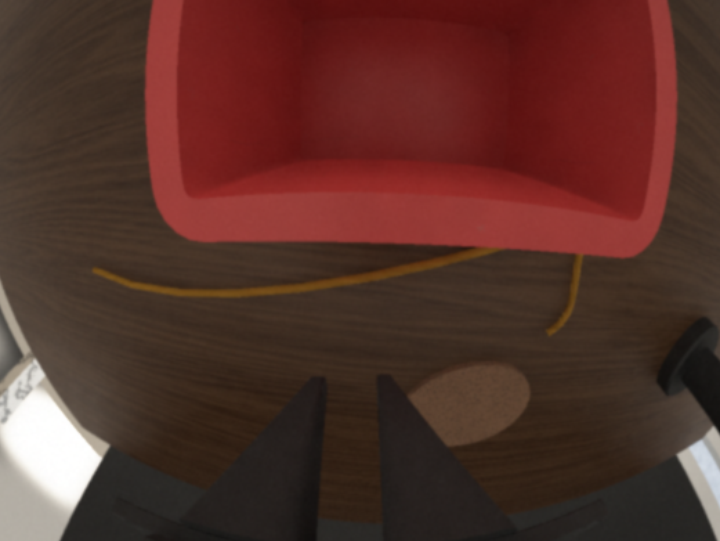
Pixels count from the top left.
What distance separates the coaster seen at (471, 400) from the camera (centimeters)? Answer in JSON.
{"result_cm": 17.0}

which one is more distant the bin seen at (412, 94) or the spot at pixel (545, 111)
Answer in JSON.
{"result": "bin seen at (412, 94)"}

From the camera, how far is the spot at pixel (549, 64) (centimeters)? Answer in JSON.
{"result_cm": 6.2}

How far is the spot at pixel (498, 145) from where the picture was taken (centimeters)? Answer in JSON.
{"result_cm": 10.6}

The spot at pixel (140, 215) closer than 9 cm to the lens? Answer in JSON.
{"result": false}

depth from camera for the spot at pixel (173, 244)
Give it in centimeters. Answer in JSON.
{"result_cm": 14.1}

